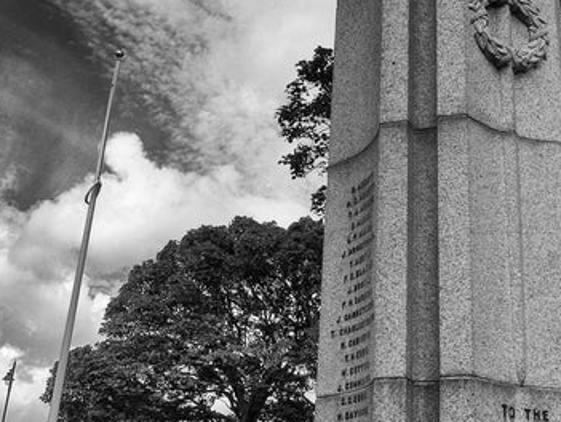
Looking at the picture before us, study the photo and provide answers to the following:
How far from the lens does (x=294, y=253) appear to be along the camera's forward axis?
28681 millimetres

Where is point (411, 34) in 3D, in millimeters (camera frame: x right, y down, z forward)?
(1158, -1563, 7094)

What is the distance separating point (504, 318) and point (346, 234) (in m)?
1.68

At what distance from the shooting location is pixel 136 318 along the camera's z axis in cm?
3046

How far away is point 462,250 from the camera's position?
621 cm

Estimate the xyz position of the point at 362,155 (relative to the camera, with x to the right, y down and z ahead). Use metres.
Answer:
(0.73, -0.49, 7.23)

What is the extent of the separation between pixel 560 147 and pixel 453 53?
129cm

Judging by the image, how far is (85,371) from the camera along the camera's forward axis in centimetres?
3142

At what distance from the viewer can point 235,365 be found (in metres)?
28.2

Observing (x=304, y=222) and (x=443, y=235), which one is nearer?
(x=443, y=235)

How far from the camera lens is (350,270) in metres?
7.13

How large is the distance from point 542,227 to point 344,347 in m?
1.94

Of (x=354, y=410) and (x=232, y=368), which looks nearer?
(x=354, y=410)

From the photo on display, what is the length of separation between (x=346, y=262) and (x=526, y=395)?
6.40 feet

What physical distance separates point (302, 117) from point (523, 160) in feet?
47.1

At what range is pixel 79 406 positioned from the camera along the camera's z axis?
110 feet

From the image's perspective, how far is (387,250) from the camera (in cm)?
645

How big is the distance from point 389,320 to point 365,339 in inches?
18.9

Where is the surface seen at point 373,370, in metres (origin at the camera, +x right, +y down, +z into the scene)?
(0.70, 1.18, 6.18)

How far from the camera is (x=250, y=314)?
99.6 ft

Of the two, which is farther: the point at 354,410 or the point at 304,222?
the point at 304,222
